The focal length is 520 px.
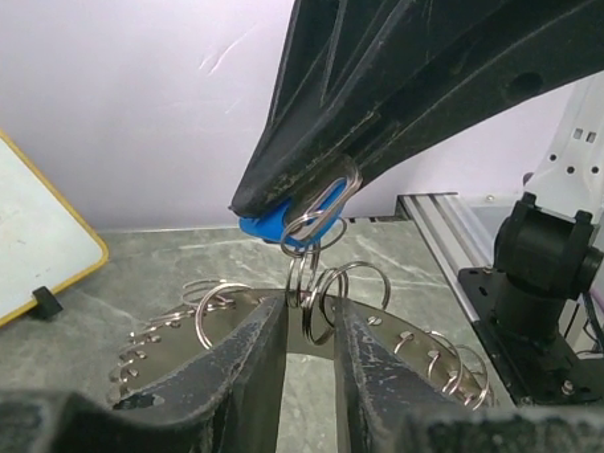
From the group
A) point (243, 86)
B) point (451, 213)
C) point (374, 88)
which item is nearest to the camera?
point (374, 88)

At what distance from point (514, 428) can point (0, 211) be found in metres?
0.607

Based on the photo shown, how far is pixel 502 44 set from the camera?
0.118 meters

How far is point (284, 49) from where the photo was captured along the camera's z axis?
159mm

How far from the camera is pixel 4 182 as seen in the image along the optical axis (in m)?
0.569

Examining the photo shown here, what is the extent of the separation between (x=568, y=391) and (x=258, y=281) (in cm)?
33.3

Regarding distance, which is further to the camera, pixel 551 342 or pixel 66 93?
pixel 66 93

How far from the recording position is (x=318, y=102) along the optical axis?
0.143 metres

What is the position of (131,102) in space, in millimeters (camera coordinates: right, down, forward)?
(-207, -151, 649)

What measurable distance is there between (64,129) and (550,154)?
1.817 feet

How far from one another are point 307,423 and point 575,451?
0.425m

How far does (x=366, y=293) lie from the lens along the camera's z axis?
0.575 metres

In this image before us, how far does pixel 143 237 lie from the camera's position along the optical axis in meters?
0.664

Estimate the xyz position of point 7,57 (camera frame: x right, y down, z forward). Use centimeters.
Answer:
(-33.3, -19.1, 60.8)

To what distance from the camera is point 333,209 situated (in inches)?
5.54

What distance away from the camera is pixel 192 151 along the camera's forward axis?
689 millimetres

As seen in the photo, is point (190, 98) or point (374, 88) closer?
point (374, 88)

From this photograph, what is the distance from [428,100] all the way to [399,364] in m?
0.067

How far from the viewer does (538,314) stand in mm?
476

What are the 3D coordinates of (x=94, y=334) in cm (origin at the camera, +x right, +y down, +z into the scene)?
(-20.3, 10.6, 51.4)

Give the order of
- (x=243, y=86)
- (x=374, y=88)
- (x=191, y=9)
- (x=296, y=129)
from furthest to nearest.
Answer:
(x=243, y=86), (x=191, y=9), (x=296, y=129), (x=374, y=88)

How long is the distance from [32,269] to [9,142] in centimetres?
16.3

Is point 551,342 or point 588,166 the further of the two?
point 551,342
